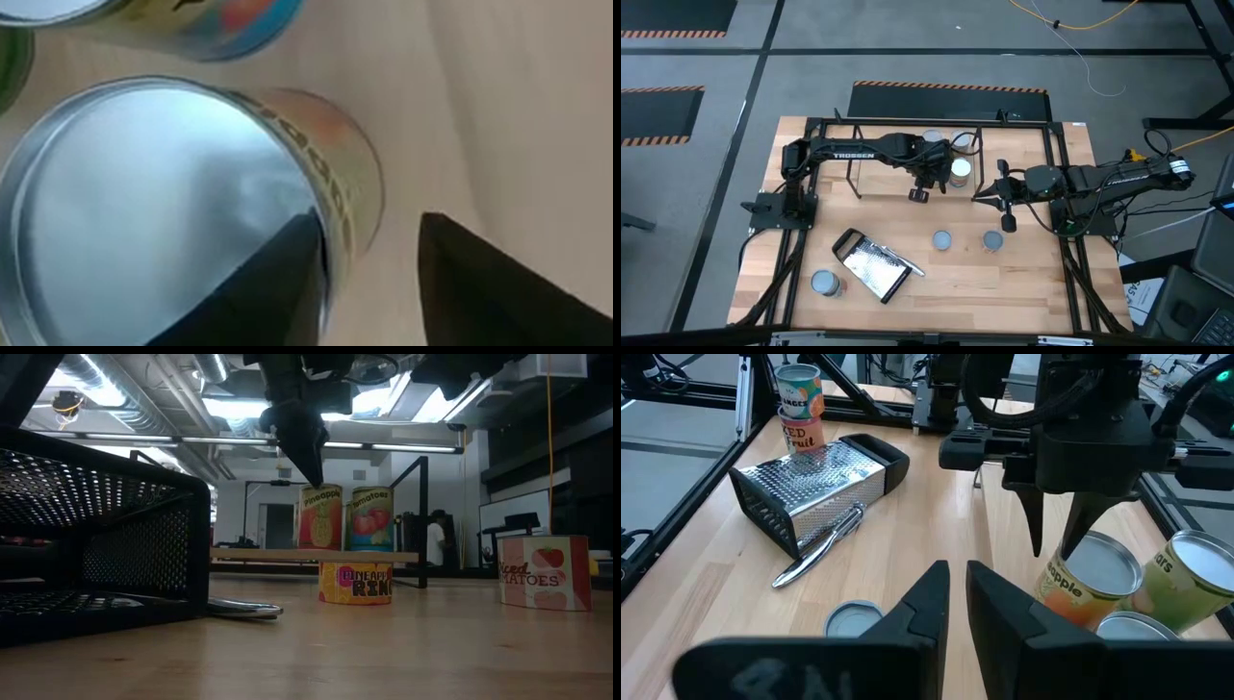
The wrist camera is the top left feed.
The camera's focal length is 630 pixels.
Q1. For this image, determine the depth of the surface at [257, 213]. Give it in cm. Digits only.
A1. 11.1

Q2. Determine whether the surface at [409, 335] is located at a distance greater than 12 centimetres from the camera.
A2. yes

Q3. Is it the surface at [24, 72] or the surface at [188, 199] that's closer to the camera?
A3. surface at [188, 199]

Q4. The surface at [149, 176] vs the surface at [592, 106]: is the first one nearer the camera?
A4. yes

